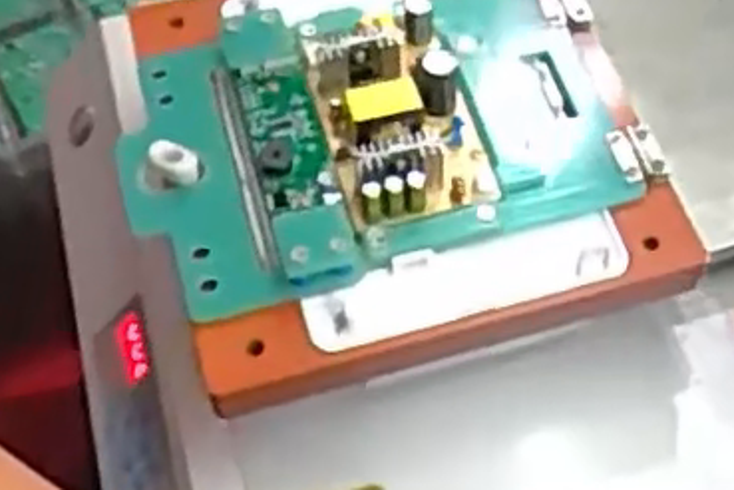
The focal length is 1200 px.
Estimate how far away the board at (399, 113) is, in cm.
48.8
